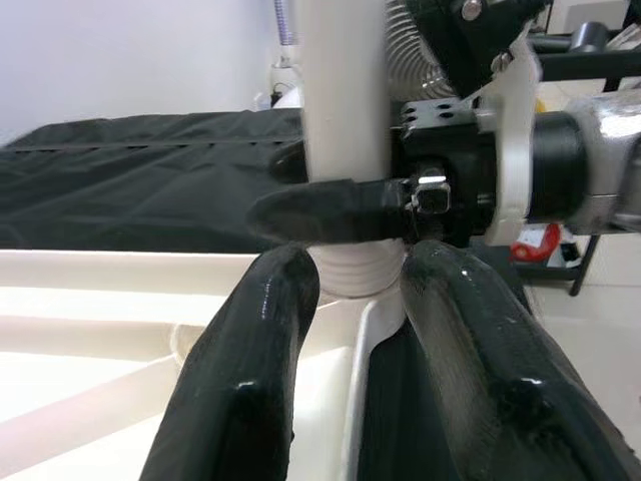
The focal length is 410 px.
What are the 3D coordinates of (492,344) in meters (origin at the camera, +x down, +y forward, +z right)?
(0.015, 0.060, 0.025)

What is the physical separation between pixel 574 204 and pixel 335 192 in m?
0.099

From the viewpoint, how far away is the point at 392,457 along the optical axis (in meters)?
0.172

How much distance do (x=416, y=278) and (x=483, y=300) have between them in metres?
0.022

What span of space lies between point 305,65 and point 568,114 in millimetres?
111

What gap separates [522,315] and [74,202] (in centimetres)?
46.0

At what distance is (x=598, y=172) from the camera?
0.156m

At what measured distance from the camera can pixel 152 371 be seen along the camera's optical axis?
0.185m

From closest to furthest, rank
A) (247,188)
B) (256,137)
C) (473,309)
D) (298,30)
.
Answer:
(473,309) → (298,30) → (247,188) → (256,137)

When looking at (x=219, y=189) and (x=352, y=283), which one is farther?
(x=219, y=189)

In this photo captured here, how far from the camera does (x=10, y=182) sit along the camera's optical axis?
0.486m

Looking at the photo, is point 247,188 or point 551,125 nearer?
point 551,125

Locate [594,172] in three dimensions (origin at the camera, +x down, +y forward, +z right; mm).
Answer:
(-28, 157, 107)

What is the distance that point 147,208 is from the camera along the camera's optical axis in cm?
38.2

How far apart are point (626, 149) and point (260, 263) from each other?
0.487 feet

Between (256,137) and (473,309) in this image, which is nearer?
(473,309)

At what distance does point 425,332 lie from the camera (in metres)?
0.083

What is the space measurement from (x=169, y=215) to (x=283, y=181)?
7.43 inches

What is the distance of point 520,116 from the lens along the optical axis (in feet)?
0.474

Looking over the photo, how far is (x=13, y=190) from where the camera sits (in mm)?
465

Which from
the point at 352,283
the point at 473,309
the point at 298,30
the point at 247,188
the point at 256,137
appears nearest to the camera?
the point at 473,309

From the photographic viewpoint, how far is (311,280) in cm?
9.5

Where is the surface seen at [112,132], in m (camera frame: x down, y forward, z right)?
(-0.163, 0.590, -0.311)
